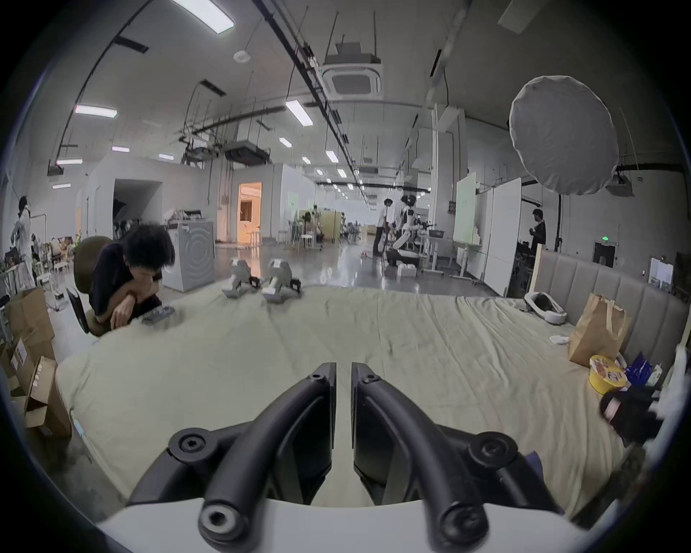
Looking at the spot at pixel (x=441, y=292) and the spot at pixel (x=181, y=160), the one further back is the spot at pixel (x=181, y=160).
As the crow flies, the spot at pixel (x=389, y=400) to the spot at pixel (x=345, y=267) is 4.03 metres.
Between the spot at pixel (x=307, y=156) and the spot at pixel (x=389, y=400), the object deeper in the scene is the spot at pixel (x=307, y=156).
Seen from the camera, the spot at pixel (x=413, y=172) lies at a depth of 6.60 metres.
